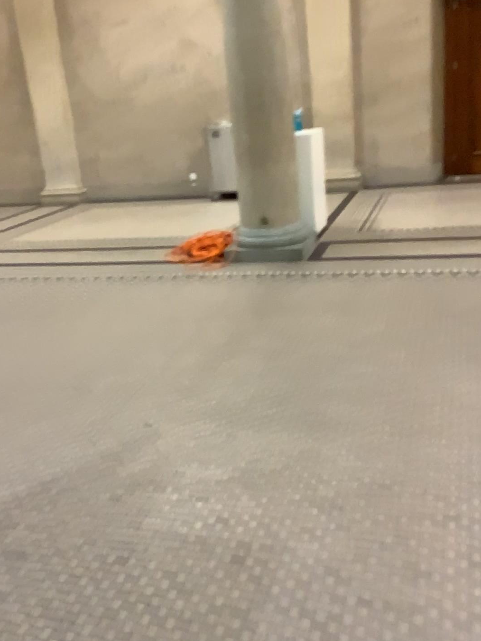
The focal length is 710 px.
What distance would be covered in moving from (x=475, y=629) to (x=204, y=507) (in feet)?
3.41

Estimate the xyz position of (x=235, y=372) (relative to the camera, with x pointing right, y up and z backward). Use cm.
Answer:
(-3, -28, -389)

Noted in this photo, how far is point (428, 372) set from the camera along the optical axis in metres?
3.65

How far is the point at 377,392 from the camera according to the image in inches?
137

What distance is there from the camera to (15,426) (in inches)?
136

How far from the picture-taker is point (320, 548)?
7.84 feet

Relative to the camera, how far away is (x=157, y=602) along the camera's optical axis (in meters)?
2.20

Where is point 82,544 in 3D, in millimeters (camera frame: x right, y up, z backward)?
(-557, -794, -2503)

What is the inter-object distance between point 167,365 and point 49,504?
4.60 feet

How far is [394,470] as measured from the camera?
280cm

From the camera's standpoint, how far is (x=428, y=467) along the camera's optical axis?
281 cm

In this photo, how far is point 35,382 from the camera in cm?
396

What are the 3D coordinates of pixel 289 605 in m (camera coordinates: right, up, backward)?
(0.15, -0.86, -2.15)

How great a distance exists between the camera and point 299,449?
3025 millimetres
